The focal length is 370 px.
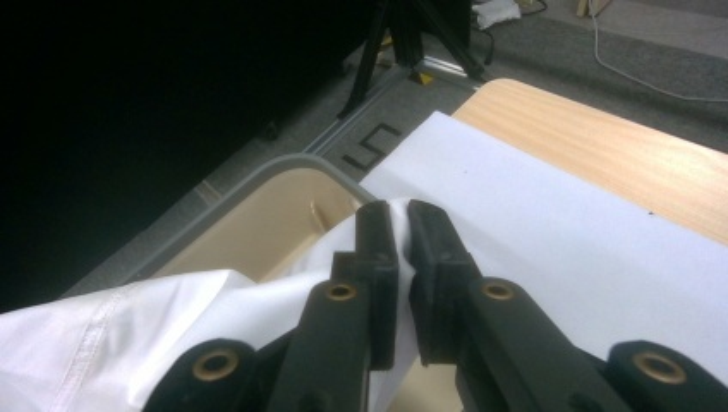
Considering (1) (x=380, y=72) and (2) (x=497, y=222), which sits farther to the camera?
(1) (x=380, y=72)

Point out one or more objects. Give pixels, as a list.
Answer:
- cloth (172, 316)

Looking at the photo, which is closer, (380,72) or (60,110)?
(60,110)

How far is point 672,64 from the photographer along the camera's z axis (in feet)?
3.887

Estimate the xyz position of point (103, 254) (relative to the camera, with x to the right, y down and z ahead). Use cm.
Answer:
(-78.2, 14.8, 111.6)

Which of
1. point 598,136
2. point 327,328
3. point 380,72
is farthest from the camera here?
point 380,72

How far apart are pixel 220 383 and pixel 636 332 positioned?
0.262m

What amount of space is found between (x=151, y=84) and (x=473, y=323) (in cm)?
112.2

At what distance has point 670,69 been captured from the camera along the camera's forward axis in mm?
1175

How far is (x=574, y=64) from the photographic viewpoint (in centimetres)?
128.0

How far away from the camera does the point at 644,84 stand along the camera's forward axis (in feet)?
3.818

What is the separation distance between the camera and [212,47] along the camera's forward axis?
1041mm

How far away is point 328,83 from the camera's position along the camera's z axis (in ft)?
4.997

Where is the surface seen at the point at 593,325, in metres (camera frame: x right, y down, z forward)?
(0.146, 0.076, 0.235)

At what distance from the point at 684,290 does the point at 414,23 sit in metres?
1.288

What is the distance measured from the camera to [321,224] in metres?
0.304

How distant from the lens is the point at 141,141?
1030 millimetres

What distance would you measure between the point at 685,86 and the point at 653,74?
9.6cm
